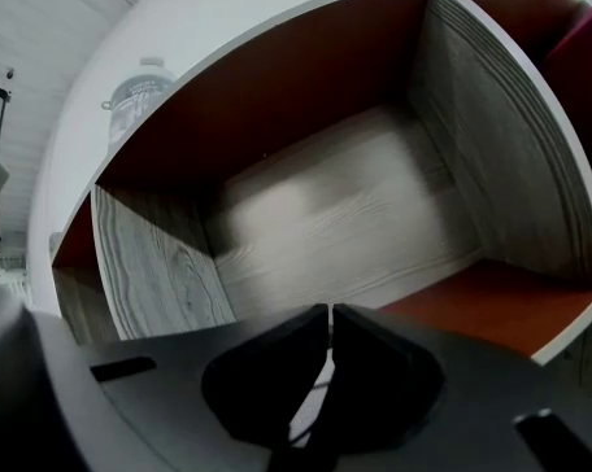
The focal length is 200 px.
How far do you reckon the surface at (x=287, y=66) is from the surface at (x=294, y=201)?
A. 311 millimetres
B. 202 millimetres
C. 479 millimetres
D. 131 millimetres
D
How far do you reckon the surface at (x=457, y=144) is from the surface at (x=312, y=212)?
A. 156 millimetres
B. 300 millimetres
A
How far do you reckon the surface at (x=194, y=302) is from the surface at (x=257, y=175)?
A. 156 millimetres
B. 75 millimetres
A
